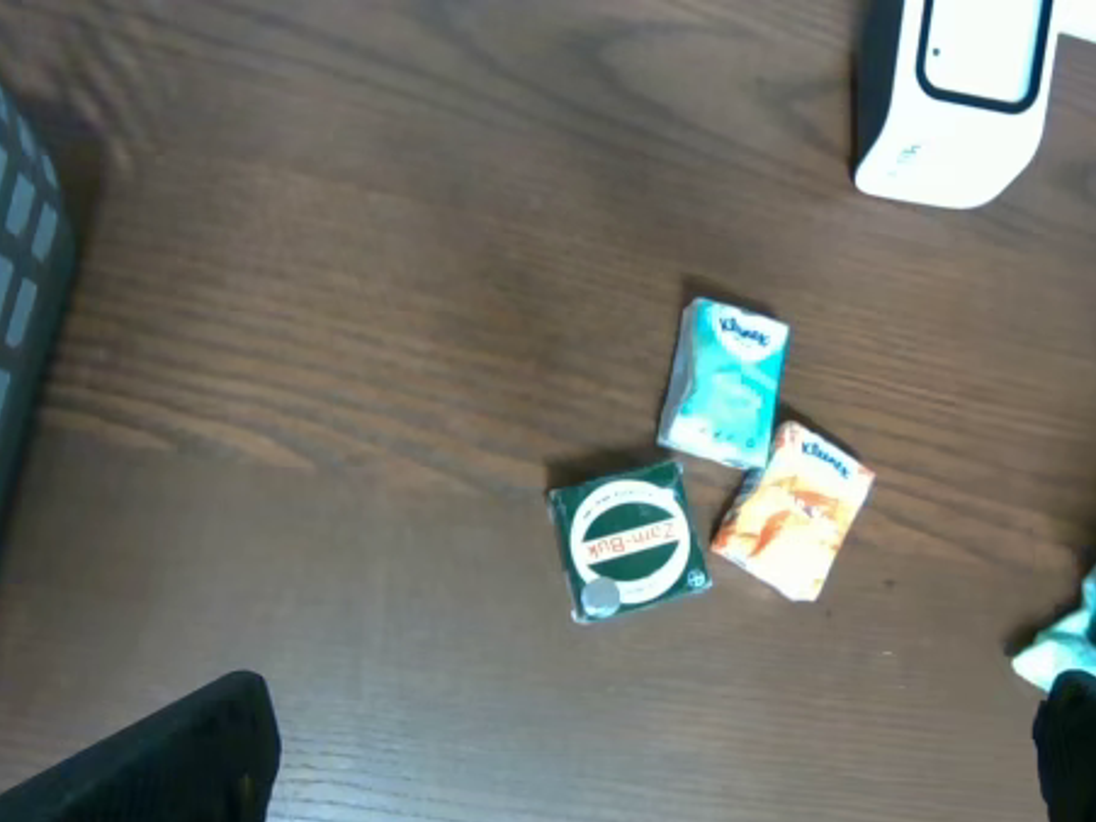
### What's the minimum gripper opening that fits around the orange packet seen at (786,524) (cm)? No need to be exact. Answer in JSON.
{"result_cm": 5}

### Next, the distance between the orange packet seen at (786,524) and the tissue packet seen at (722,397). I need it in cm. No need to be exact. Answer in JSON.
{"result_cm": 7}

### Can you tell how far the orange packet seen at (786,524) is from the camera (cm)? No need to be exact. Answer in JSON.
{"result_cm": 37}

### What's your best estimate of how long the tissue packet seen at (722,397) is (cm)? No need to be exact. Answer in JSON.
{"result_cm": 8}

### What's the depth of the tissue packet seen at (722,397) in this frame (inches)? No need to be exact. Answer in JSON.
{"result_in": 15}

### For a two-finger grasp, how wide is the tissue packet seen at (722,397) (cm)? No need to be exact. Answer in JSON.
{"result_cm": 5}

